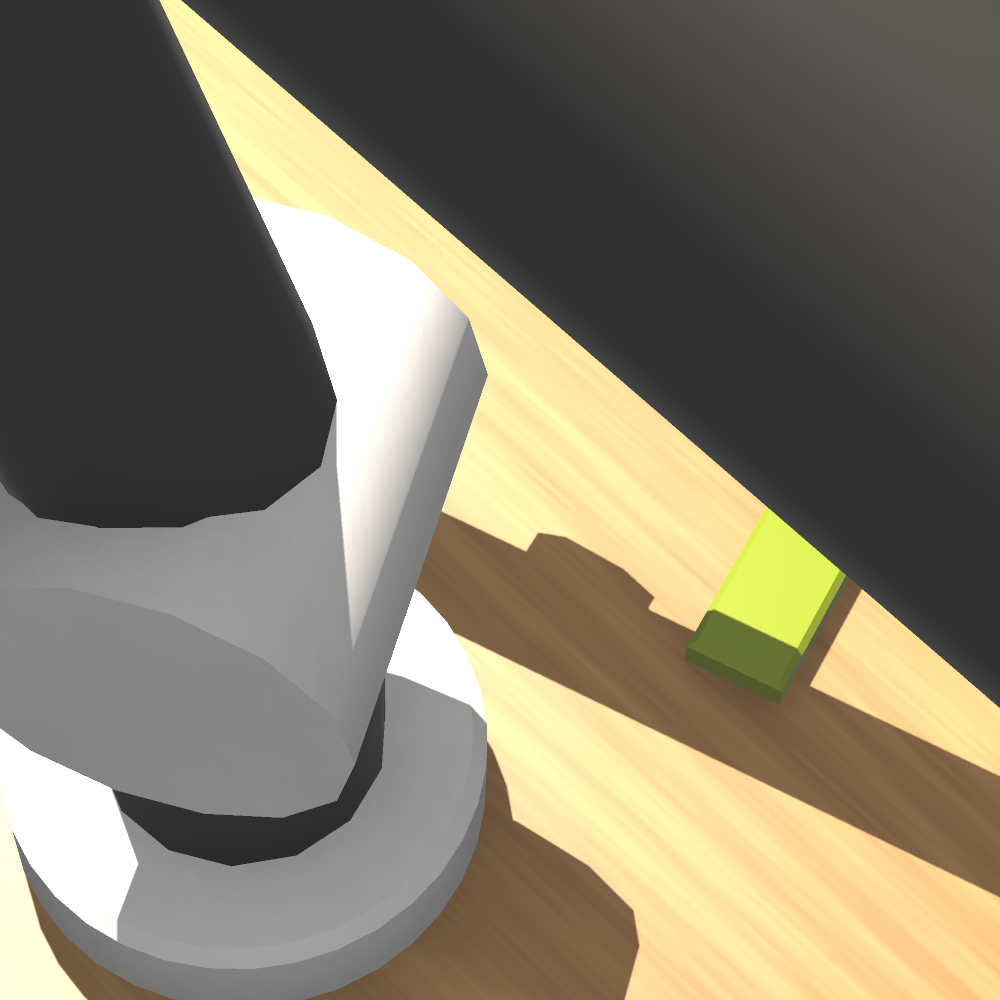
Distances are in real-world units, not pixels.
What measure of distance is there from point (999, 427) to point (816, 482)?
25 mm

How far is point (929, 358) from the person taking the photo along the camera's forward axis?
1.036ft

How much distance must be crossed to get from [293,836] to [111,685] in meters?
0.12

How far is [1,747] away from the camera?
77.8 cm

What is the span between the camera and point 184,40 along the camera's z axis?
947mm

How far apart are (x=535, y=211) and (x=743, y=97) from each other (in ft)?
0.10

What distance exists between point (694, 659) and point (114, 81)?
0.34 metres

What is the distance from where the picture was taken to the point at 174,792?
2.251ft

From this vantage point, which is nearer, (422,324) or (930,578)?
(930,578)

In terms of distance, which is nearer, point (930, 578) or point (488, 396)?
point (930, 578)

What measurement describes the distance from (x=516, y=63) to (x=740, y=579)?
521 millimetres

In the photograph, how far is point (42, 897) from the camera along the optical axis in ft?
2.54

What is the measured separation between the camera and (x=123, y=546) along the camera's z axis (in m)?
0.62

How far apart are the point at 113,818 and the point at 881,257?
48.5 cm

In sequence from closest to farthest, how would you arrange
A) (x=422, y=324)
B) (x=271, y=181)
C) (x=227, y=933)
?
(x=422, y=324) < (x=227, y=933) < (x=271, y=181)

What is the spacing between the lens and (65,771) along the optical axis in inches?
30.38

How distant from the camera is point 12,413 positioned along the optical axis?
1.932 feet

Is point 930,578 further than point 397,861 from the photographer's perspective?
No

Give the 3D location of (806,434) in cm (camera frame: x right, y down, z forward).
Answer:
(3.5, -0.7, 32.8)

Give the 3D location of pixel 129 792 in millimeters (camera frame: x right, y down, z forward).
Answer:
(-88, 70, 694)

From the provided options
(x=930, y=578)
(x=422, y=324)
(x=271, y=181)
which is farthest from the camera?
(x=271, y=181)

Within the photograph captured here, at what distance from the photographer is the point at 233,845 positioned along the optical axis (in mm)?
748

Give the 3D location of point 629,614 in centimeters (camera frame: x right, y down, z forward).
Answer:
(3.7, 3.3, 84.1)
